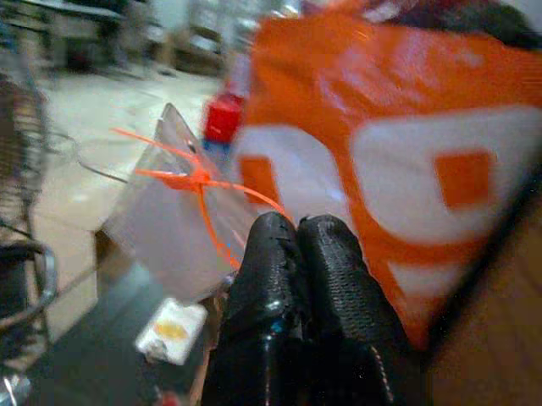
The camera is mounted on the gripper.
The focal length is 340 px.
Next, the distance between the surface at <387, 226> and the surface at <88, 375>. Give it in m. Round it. 0.31m
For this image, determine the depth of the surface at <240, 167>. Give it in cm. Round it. 39cm
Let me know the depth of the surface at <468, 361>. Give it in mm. 290mm
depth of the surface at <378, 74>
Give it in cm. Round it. 30cm
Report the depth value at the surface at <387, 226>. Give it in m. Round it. 0.33m
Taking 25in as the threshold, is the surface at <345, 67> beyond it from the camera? no
